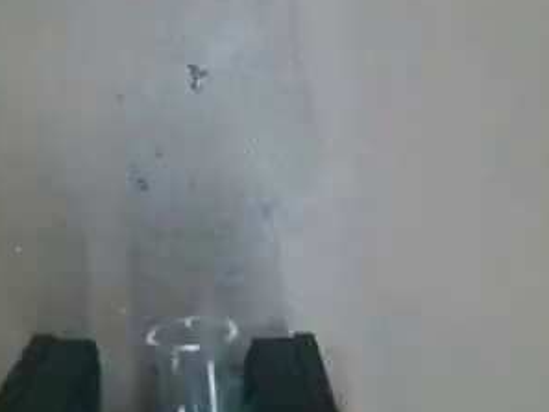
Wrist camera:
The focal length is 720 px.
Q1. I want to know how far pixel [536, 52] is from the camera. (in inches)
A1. around 8.0 in

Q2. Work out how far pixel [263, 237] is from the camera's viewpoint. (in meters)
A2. around 0.190 m

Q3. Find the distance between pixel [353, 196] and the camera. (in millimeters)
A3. around 194 mm

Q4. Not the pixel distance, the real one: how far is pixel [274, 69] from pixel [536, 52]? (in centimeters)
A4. around 7.5 cm

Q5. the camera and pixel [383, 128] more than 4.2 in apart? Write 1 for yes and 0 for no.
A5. 1

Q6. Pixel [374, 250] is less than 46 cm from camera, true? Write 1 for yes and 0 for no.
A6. 1

